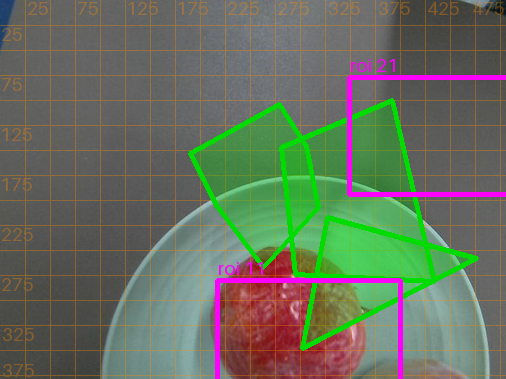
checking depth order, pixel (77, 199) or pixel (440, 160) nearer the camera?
Pixel (77, 199)

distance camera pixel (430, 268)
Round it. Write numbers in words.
Twenty-four centimetres

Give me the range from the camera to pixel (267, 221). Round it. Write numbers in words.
Twenty-three centimetres

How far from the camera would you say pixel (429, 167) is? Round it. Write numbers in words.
Twenty-seven centimetres

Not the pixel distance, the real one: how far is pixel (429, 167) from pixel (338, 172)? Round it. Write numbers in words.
Seven centimetres

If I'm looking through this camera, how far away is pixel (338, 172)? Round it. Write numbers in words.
Twenty-five centimetres

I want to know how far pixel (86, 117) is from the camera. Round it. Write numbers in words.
Twenty-three centimetres

